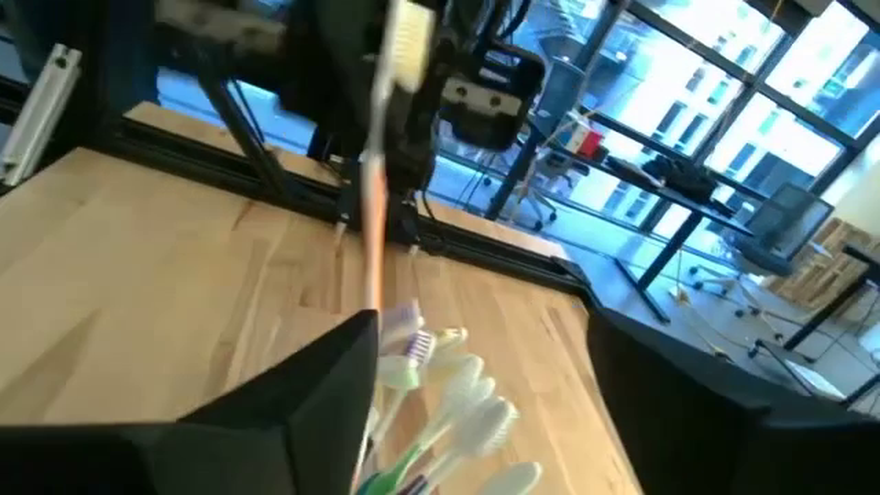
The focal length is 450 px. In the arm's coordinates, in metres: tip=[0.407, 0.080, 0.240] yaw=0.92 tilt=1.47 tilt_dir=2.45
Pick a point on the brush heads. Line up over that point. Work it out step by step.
Brush heads: pixel (461, 392)
Spot straight below the gripper: below the picture
Gap right in the picture ≈ 0.033 m
Gap up in the picture ≈ 0.078 m
Picture right, in the arm's axes = (cos(yaw), sin(yaw)) = (cos(0.92), sin(0.92)) = (0.606, 0.796)
Picture up, in the arm's axes = (-sin(yaw), cos(yaw)) = (-0.796, 0.606)
Move = gap right · picture right + gap up · picture up = 0.033 · (0.606, 0.796) + 0.078 · (-0.796, 0.606) = (-0.042, 0.074) m
Goal = tip + move = (0.407, 0.080) + (-0.042, 0.074) = (0.365, 0.154) m
Distance to move = √((-0.042)² + 0.074²) = 0.085 m
Lined up to begin with (within 0.02 m)? 0.085 ≥ 0.02, so no
